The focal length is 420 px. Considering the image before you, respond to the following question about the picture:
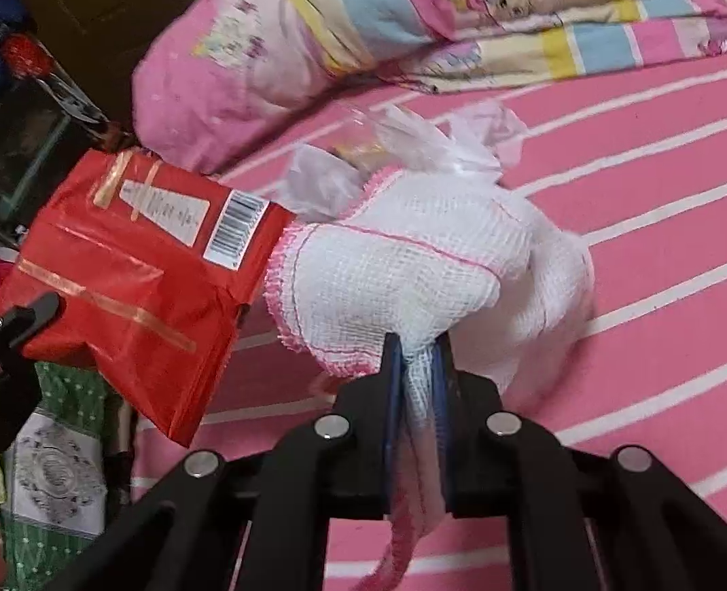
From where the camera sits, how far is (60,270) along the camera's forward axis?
0.613ft

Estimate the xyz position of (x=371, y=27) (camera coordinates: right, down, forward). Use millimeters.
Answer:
(1, -297, 398)

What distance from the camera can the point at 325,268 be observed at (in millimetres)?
138

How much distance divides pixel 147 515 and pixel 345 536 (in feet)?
0.778

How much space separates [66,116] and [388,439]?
1.815 m

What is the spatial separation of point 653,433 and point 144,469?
457 mm

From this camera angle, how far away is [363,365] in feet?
0.459

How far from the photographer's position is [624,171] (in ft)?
0.928

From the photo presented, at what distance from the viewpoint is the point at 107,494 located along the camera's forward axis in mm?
858

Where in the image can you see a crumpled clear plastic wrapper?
[400,148]

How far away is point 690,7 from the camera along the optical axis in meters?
0.267

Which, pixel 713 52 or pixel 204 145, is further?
pixel 204 145

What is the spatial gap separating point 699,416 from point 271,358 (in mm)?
332

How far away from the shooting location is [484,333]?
0.138 meters

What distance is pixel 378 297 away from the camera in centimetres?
12.9

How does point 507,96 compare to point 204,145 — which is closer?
point 507,96

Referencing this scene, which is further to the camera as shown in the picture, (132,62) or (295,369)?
(132,62)

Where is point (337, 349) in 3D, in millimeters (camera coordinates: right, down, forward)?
(-9, 19, 143)
